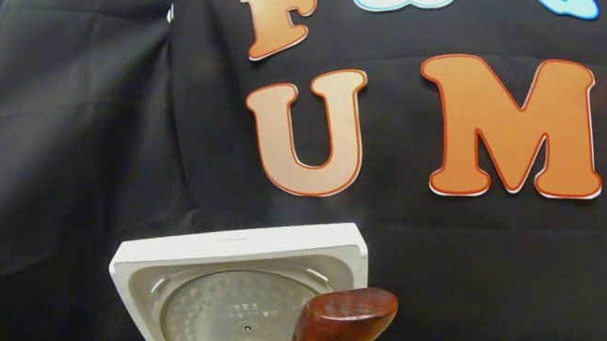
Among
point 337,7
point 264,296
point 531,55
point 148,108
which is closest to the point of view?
point 264,296

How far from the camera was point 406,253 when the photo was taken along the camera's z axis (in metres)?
0.577

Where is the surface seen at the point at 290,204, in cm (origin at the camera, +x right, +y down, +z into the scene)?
(-3.2, 9.4, 71.7)

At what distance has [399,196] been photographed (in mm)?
580

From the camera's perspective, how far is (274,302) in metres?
0.235

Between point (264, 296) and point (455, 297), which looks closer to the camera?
point (264, 296)

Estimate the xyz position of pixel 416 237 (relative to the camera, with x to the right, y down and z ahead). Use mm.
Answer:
(234, 151, 566)

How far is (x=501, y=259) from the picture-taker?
0.474 metres

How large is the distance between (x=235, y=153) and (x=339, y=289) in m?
0.616

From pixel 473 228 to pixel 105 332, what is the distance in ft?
3.030

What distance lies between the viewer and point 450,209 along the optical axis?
52.8 cm

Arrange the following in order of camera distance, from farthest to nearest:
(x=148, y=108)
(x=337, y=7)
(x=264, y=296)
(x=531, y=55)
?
(x=148, y=108) > (x=337, y=7) > (x=531, y=55) > (x=264, y=296)

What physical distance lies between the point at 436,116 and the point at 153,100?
76.6 cm

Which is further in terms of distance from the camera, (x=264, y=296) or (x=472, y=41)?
(x=472, y=41)

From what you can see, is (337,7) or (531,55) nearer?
(531,55)

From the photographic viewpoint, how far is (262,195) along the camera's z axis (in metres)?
0.760

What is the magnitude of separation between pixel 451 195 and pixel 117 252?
1.809ft

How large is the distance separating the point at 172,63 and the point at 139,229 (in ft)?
1.964

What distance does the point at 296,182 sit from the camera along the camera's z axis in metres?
0.703

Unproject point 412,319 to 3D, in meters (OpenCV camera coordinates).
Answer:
(0.256, 0.384, 0.572)

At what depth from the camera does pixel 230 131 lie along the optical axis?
0.790m

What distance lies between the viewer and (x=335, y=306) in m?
0.073

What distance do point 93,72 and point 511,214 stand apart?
3.513ft
